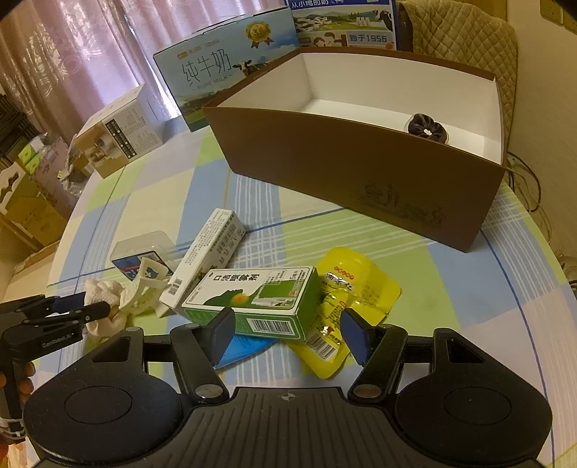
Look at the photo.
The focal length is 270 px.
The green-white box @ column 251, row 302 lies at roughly 20.7 cm from the camera.
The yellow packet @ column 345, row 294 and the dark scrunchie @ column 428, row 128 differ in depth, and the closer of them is the yellow packet.
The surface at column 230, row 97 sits 33.2 cm from the camera.
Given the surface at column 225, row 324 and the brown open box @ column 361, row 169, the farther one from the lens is the brown open box @ column 361, row 169.
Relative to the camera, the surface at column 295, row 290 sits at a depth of 20.4 cm.
